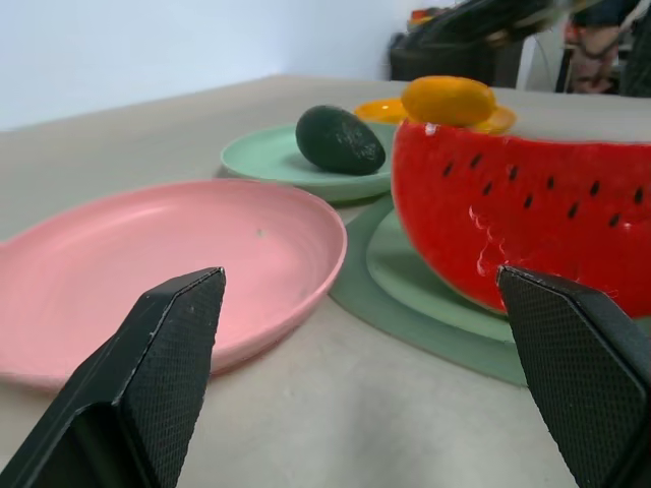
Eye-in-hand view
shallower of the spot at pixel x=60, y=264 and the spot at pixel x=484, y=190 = the spot at pixel x=484, y=190
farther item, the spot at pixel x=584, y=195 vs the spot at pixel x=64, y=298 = the spot at pixel x=64, y=298
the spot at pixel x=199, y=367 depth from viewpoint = 8.5 cm
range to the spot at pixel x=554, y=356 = 7.7 cm
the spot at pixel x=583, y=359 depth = 6.8 cm
